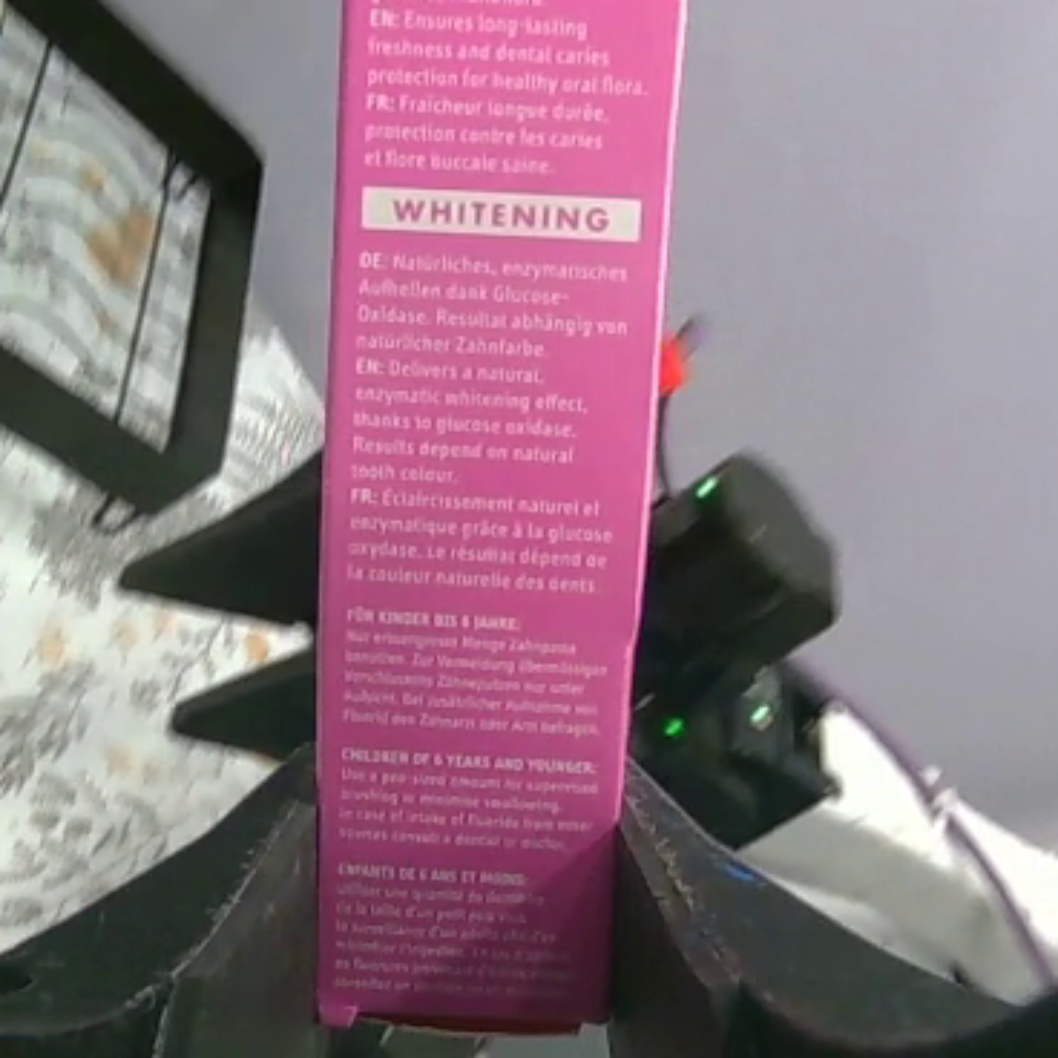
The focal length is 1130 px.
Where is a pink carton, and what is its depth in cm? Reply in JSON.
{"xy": [507, 125], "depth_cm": 10.7}
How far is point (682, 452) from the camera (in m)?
0.75
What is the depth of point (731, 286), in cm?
69.4
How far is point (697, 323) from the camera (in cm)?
71.0
